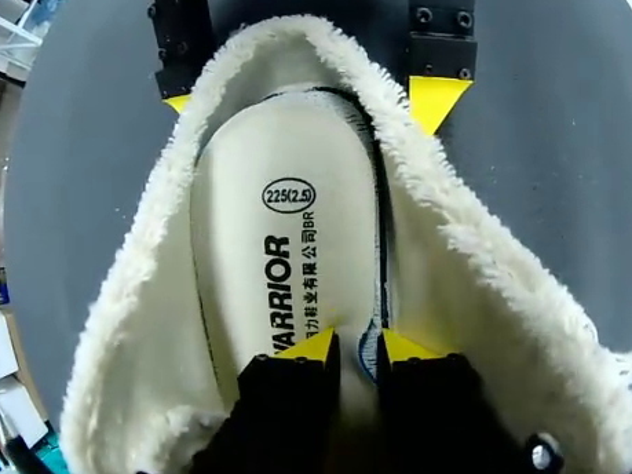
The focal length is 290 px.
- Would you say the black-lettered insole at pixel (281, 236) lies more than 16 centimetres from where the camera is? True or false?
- false
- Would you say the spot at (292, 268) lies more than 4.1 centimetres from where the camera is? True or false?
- true
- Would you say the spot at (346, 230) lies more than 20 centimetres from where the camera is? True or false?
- false
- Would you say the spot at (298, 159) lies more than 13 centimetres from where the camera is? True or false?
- false
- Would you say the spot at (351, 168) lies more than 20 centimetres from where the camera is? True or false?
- false
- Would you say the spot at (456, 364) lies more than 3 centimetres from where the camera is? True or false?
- true
